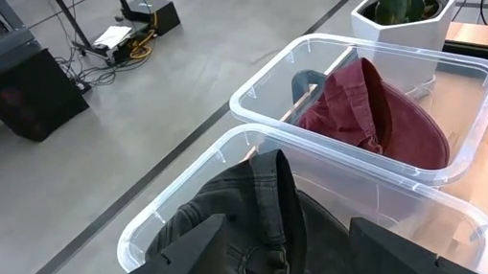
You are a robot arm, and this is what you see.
| lateral correction for the dark grey hat at (261, 220) | left |
| lateral correction for the maroon hat at (375, 105) | right |
| gripper-frame up/down to the maroon hat at (375, 105) | up: 7 mm |
| forward gripper travel left to the maroon hat at (375, 105) | 279 mm |
| remaining end effector advance to the dark grey hat at (261, 220) | 191 mm |
